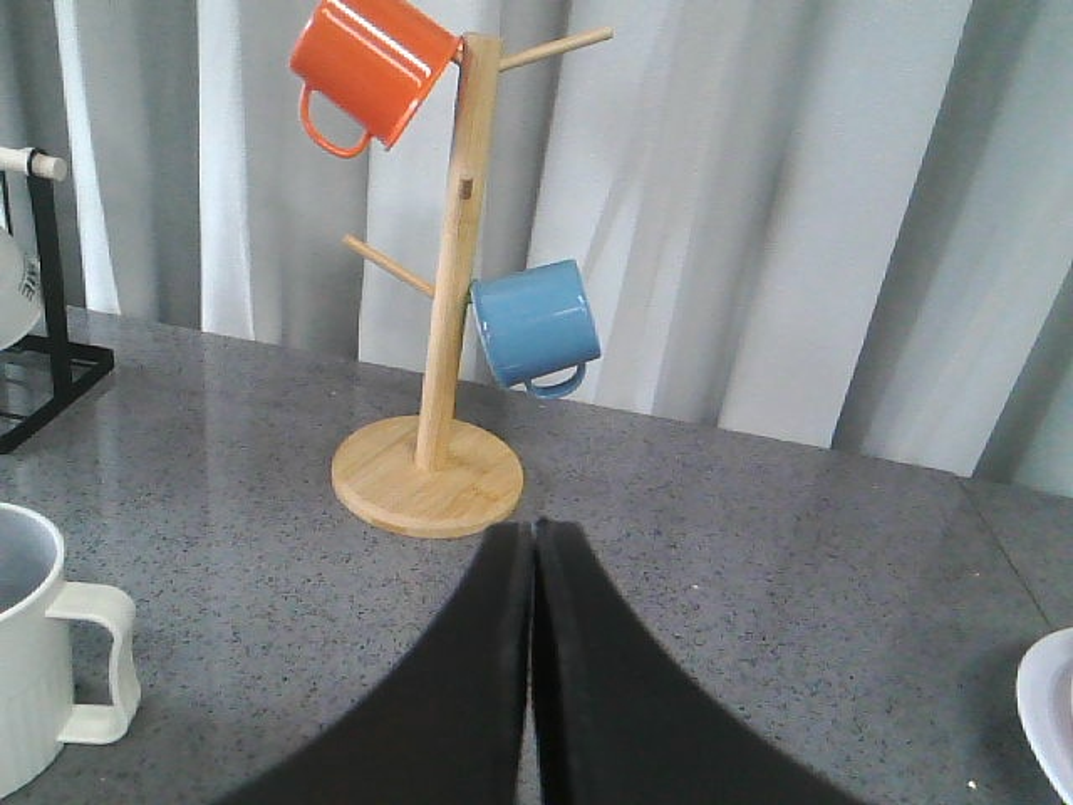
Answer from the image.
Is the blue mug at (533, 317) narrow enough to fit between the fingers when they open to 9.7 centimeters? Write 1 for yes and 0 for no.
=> 1
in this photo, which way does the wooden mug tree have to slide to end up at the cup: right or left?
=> Left.
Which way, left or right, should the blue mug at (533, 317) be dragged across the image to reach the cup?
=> Left.
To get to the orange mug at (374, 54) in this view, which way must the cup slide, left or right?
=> Right.
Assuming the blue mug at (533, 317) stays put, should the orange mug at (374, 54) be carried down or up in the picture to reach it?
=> Down.
